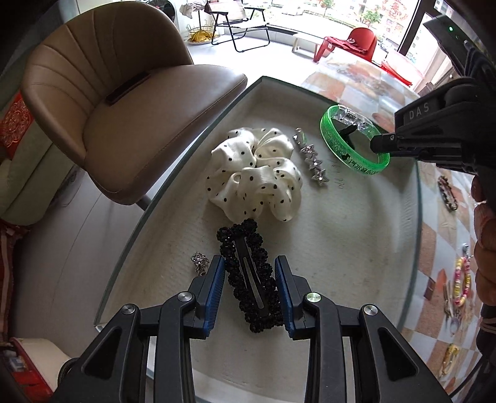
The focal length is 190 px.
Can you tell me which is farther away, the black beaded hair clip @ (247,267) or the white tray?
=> The white tray
